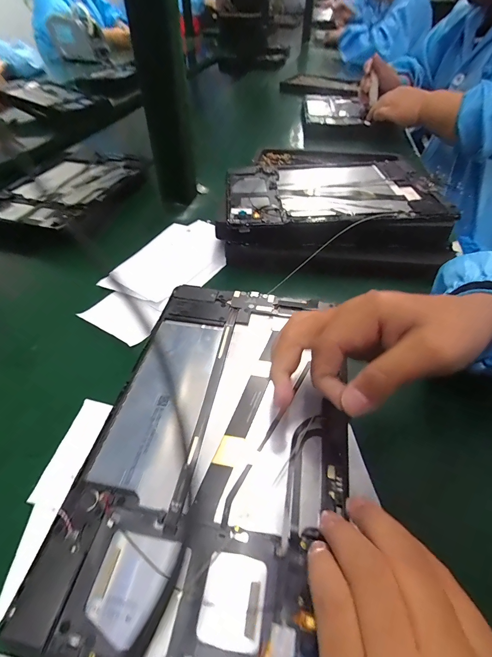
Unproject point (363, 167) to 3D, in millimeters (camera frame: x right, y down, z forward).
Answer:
(155, -211, 416)

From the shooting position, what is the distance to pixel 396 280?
0.334 meters

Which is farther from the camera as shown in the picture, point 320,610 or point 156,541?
point 156,541

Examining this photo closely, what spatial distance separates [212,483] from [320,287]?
0.758ft

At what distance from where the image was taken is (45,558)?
0.514ft

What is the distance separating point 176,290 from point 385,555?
0.239 metres

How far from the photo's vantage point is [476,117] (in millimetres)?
533

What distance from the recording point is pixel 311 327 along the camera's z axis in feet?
0.610

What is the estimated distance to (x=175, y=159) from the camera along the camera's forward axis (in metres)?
0.411

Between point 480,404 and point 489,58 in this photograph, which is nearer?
point 480,404

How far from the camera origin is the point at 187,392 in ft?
0.718

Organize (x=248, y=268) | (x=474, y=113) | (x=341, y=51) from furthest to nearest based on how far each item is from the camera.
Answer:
(x=341, y=51) > (x=474, y=113) > (x=248, y=268)

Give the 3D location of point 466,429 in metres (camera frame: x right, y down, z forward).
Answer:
(0.171, 0.078, 0.246)

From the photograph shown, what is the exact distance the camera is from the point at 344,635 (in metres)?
0.103

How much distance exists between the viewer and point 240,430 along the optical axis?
0.662ft

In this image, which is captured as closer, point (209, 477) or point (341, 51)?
point (209, 477)

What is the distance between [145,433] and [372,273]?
0.266 m

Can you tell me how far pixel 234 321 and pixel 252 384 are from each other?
0.202 feet

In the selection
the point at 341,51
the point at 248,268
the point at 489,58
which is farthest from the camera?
the point at 341,51

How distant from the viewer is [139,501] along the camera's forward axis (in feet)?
0.566

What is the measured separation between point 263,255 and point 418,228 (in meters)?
0.162

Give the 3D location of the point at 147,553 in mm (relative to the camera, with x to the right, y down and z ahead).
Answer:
(-49, 112, 158)

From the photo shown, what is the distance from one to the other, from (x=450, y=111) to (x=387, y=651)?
0.734 meters
